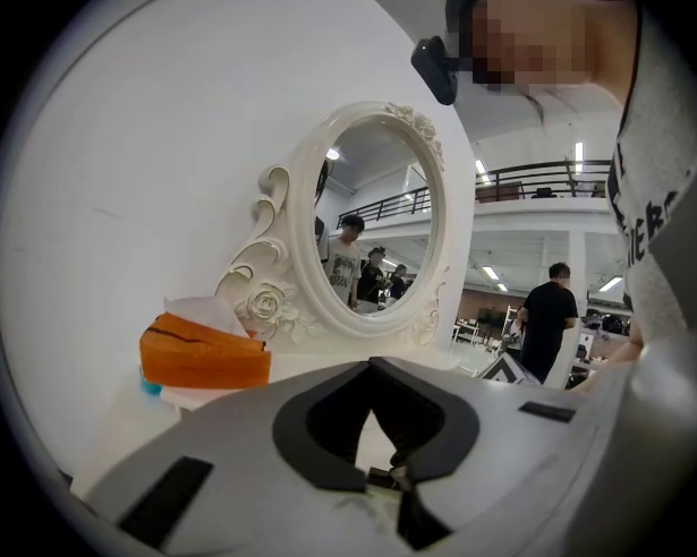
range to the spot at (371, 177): 40.4 centimeters.
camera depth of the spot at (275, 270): 28.3 centimeters.
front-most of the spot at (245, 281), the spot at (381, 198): The spot at (245, 281).
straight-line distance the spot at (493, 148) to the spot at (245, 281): 372.4 centimeters.
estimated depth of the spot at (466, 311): 414.1 centimeters.
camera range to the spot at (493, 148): 186.2 centimeters.
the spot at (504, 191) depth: 216.1 centimeters.
